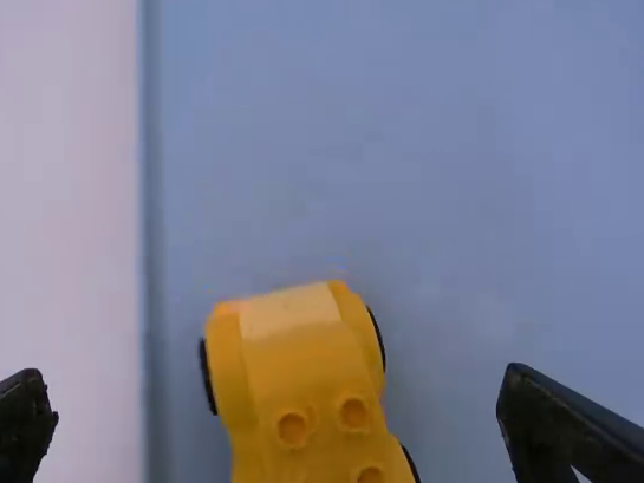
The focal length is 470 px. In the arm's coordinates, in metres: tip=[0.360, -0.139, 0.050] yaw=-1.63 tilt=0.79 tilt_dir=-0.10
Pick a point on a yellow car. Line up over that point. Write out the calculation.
Yellow car: pixel (294, 357)
Going straight down, the gripper lands at: (271, 391)
Gap right in the picture ~ 0.007 m
Gap up in the picture ~ 0.008 m
Picture right, in the arm's axes = (cos(yaw), sin(yaw)) = (cos(-1.63), sin(-1.63)) = (-0.059, -0.998)
Picture up, in the arm's axes = (-sin(yaw), cos(yaw)) = (0.998, -0.059)
Move = gap right * picture right + gap up * picture up = 0.007 * (-0.059, -0.998) + 0.008 * (0.998, -0.059) = (0.008, -0.007) m
New position = tip + move = (0.360, -0.139) + (0.008, -0.007) = (0.368, -0.146) m
Distance to move = sqrt(0.008**2 + (-0.007)**2) = 0.011 m
Lined up before the move (within 0.02 m)? 0.011 < 0.02, so yes
